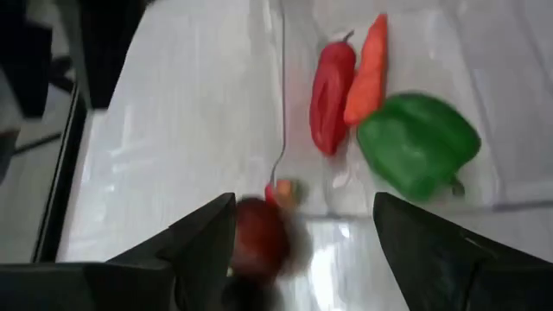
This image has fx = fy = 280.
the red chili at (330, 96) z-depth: 25.4 cm.
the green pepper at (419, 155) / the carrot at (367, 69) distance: 10.7 cm.
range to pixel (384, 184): 25.6 cm.
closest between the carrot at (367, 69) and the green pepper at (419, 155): The green pepper.
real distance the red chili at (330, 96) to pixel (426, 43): 12.3 cm.
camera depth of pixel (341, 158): 27.8 cm.
